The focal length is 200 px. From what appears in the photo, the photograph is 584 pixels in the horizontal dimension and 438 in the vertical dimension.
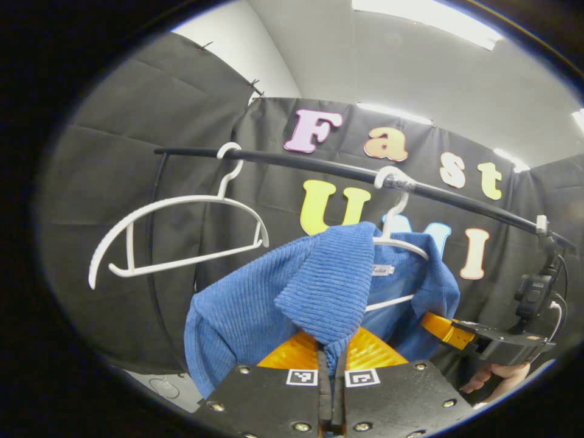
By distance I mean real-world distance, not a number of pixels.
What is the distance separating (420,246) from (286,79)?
10.331 feet

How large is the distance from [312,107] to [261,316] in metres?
1.286

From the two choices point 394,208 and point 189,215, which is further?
point 189,215

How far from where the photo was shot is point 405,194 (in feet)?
0.729

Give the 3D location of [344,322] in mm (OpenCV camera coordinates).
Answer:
(30, 76, 104)

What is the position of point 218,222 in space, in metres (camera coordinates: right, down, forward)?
(-0.387, 0.018, 0.970)

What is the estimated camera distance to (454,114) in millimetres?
1623

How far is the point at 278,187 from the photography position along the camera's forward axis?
99.3 cm

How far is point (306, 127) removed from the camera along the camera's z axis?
102.8cm

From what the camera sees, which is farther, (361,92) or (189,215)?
(361,92)

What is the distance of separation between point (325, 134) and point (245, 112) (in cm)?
60.3

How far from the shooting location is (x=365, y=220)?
2.871 ft

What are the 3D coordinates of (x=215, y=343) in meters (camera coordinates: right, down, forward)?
(-0.079, 0.126, 0.134)

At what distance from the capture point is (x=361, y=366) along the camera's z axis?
0.068 meters

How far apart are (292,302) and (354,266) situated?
0.056 metres

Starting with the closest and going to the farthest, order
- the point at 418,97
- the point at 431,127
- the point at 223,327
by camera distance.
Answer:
the point at 223,327 < the point at 431,127 < the point at 418,97

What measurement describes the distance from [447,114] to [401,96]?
76.6 centimetres

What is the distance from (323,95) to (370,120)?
8.062ft

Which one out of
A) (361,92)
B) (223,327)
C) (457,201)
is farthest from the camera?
(361,92)

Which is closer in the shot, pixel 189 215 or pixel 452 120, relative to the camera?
pixel 189 215

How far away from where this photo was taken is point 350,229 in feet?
0.588

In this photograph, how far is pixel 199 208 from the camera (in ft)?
3.160

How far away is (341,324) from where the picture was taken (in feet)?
0.341
